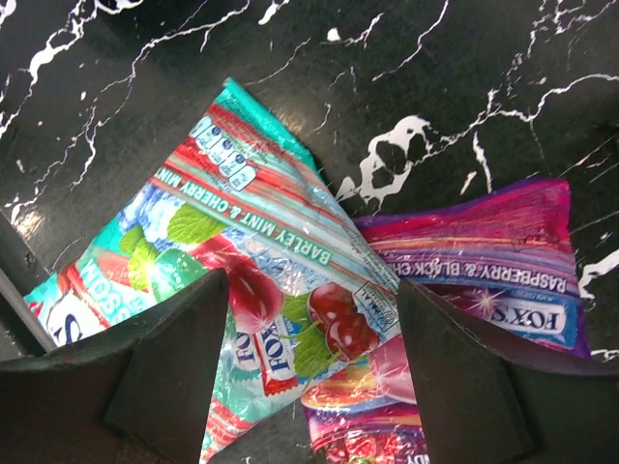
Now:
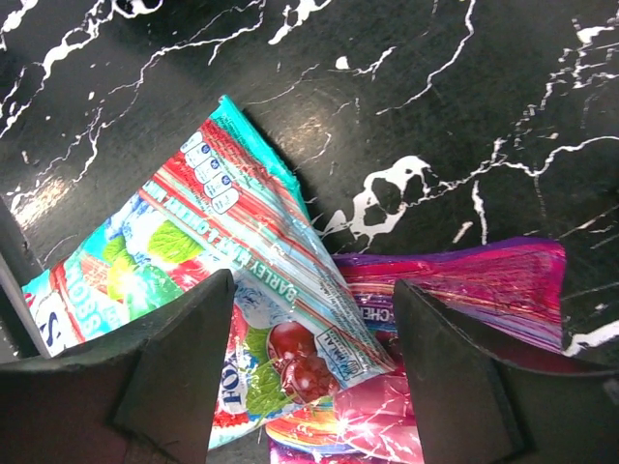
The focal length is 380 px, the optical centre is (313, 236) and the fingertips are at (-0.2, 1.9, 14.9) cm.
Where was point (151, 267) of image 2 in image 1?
[173, 251]
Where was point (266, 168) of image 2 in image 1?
[278, 144]
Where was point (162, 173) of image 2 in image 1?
[174, 160]
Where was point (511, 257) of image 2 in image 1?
[519, 197]
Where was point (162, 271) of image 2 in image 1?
[185, 253]
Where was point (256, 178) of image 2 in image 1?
[271, 153]
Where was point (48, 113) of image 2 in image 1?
[40, 119]
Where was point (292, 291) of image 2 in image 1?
[326, 254]
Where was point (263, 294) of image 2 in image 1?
[294, 262]
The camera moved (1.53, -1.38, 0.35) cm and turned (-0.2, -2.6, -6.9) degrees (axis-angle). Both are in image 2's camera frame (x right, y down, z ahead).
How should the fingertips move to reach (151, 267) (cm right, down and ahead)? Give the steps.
Match in image 1: (173, 251)
Lens distortion: small
Corrected for the turn = (173, 251) rotated by (0.2, 2.6, 6.9) degrees = (192, 234)
Shift in x = 192 - 151 = 41 px
Pixels from centre = 192 - 313 = -121 px
Depth = (focal length × move right - pixels from centre × move ahead) / shift = (380 × 1.53 - (-121) × 0.35) / 41 = (581.4 - (-42.35)) / 41 = 623.75 / 41 = 15.2 cm
Right of the camera = (x - centre x) × depth / focal length = (151 - 313) × 15.2 / 380 = -6.5 cm
Down from the camera = (y - centre y) × depth / focal length = (267 - 236) × 15.2 / 380 = 1.2 cm
From the fingertips = (right, down, depth) - fingertips = (-6.5, 1.2, 15.2) - (-0.2, 1.9, 14.9) = (-6.3, -0.7, 0.3) cm
Would closing now pinch that exact spot? no
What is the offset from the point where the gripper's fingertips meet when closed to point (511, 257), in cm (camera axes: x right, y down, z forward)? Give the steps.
Match in image 1: (519, 197)
Lens distortion: small
Corrected for the turn = (519, 197) rotated by (0.2, 2.6, 6.9) degrees = (545, 221)
Shift in y = 221 - 257 = -36 px
Pixels from centre = 221 - 236 = -15 px
Depth = (focal length × move down - pixels from centre × move ahead) / shift = (380 × (-1.38) - (-15) × 0.35) / (-36) = (-524.4 - (-5.25)) / (-36) = -519.15 / (-36) = 14.4 cm
Right of the camera = (x - centre x) × depth / focal length = (511 - 313) × 14.4 / 380 = 7.5 cm
Down from the camera = (y - centre y) × depth / focal length = (257 - 236) × 14.4 / 380 = 0.8 cm
From the fingertips = (right, down, depth) - fingertips = (7.5, 0.8, 14.4) - (-0.2, 1.9, 14.9) = (7.7, -1.1, -0.5) cm
Would closing now pinch that exact spot? no
